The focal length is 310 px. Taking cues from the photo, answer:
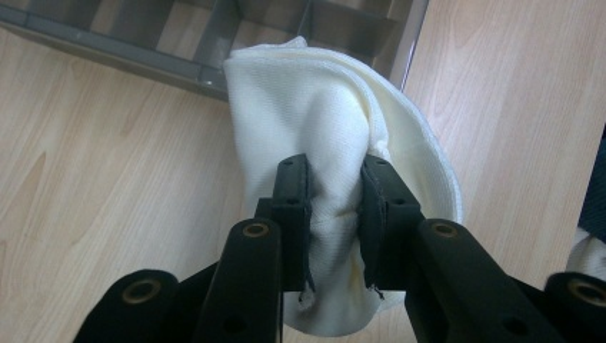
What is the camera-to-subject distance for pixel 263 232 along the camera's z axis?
7.3cm

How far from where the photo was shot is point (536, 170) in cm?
23.4

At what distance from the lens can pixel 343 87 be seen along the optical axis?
10.0cm

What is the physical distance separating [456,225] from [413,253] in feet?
0.04

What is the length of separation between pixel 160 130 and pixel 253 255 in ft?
0.69

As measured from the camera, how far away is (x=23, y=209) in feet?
0.78

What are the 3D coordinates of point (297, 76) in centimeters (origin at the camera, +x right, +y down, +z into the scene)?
(-0.1, -3.1, 10.2)

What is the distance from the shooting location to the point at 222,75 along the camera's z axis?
6.46 inches

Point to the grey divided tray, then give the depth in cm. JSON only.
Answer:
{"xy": [179, 65], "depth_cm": 16.4}

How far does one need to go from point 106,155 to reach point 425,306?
0.833ft

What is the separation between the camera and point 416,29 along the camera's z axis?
0.541ft

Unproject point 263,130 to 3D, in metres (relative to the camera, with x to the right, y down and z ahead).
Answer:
(-0.014, -0.015, 0.113)

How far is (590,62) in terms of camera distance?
0.24 metres

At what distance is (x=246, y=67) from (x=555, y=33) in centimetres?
27.4

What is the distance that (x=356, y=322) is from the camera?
0.10 meters

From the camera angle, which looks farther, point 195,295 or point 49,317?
point 49,317

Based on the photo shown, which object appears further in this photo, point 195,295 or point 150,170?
point 150,170

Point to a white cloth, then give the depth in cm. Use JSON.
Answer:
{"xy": [336, 143], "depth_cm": 9.7}

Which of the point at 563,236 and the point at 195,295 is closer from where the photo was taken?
the point at 195,295
